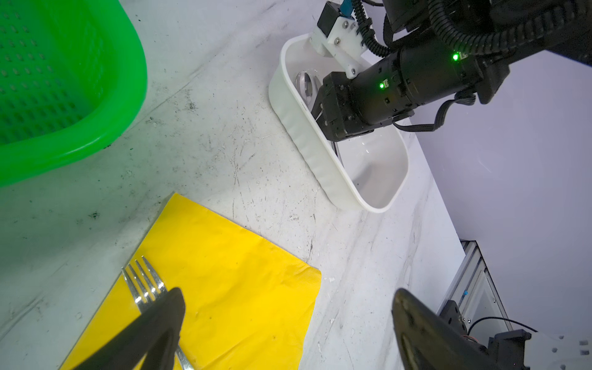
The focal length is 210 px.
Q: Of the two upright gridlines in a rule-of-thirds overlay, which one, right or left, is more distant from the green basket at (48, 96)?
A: right
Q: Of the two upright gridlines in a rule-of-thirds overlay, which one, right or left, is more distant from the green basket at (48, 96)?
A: right
